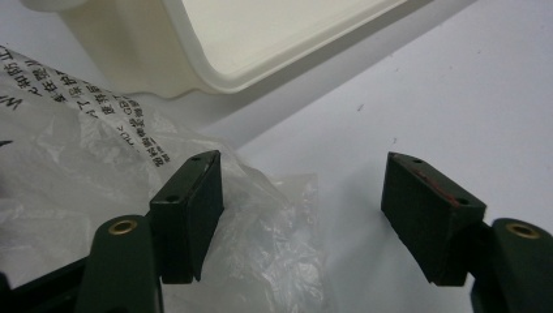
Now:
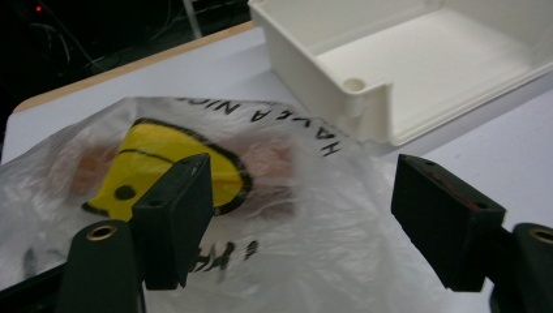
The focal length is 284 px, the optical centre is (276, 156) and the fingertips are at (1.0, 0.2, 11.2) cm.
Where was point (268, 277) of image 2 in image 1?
out of view
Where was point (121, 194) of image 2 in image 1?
out of view
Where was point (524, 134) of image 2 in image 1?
[461, 63]
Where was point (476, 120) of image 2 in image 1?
[386, 44]
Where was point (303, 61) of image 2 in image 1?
out of view
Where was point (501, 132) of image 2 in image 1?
[427, 60]
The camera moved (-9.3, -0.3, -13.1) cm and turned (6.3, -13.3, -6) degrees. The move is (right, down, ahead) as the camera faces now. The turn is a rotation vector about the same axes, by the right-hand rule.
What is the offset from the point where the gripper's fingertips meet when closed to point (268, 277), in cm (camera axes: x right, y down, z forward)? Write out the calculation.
Same point in image 1: out of view, so can't triangulate
Estimated depth ~ 20.5 cm
Right of the camera = (x - centre x) * depth / focal length = (268 - 276) * 20.5 / 284 = -0.6 cm
Down from the camera = (y - centre y) * depth / focal length = (277 - 156) * 20.5 / 284 = 8.7 cm
From the fingertips = (right, down, depth) - fingertips = (-0.6, 8.7, 20.5) - (1.0, 0.2, 11.2) = (-1.6, 8.5, 9.3) cm
Would the fingertips close on that exact spot? no
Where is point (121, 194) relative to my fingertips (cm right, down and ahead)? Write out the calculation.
Same point in image 1: out of view, so can't triangulate
Estimated depth ~ 18.1 cm
Right of the camera = (x - centre x) * depth / focal length = (121 - 276) * 18.1 / 284 = -9.9 cm
Down from the camera = (y - centre y) * depth / focal length = (194 - 156) * 18.1 / 284 = 2.4 cm
From the fingertips = (right, down, depth) - fingertips = (-9.9, 2.4, 18.1) - (1.0, 0.2, 11.2) = (-10.9, 2.2, 6.9) cm
Would the fingertips close on that exact spot? no
